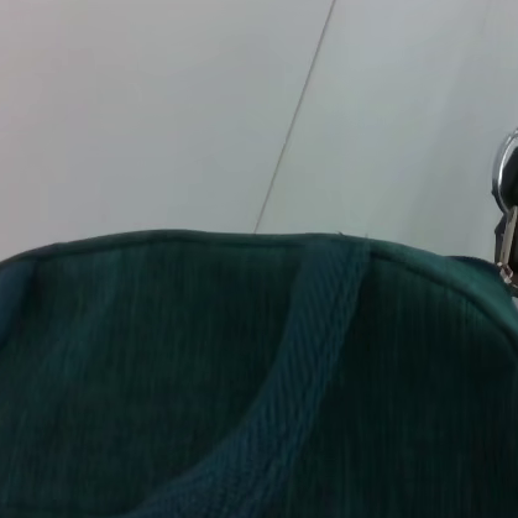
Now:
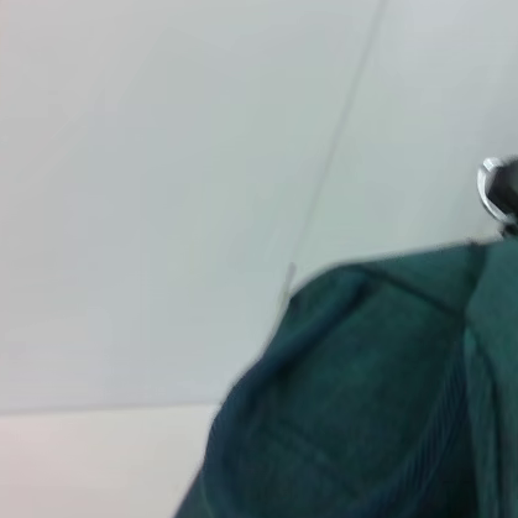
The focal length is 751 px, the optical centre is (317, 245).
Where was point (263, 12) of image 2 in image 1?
[183, 37]
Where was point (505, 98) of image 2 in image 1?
[442, 132]
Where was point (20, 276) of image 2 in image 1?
out of view
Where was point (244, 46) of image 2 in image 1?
[161, 72]
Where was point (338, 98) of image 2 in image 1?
[267, 130]
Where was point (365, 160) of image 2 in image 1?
[298, 196]
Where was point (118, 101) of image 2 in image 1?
[10, 132]
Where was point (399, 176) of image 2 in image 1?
[335, 212]
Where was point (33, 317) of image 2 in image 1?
out of view
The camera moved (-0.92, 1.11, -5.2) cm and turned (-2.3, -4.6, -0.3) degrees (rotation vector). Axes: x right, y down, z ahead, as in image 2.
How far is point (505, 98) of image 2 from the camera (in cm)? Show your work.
Same point in image 1: (442, 132)
Lens distortion: small
With the camera's turn undone = (442, 132) rotated by (2.3, 4.6, 0.3) degrees = (507, 100)
Shift in x = 507 - 505 = 2 px, too small to triangulate
Depth by eye ≈ 96.7 cm
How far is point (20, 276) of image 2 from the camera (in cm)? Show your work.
Same point in image 1: out of view, so can't triangulate
Depth by eye ≈ 47.8 cm
